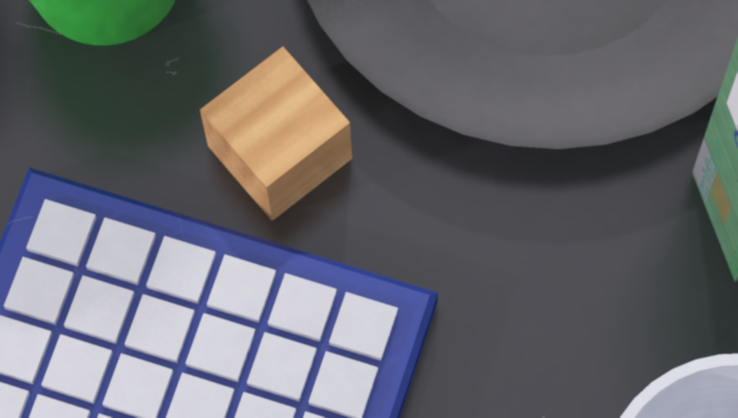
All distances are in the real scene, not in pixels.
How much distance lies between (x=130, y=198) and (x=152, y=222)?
0.036 feet

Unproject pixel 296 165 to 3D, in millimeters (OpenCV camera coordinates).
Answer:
(-21, -13, 720)

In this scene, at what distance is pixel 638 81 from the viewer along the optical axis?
746mm

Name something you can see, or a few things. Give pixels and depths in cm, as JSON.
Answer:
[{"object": "block", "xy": [277, 133], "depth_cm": 72.2}]

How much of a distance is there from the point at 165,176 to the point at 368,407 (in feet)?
0.328

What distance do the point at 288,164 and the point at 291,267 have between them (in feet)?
0.104

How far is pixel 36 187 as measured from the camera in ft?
2.416

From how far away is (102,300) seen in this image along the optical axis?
722 millimetres

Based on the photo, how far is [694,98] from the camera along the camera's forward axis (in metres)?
0.738

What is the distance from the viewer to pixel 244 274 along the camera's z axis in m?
0.724

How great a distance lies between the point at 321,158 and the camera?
2.401ft

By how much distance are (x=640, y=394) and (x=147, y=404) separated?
0.153 metres

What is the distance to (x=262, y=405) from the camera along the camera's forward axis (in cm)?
71.1

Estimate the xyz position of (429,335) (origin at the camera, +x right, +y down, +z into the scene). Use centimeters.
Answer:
(1.8, 3.8, 73.4)

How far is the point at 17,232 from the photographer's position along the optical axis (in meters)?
0.732
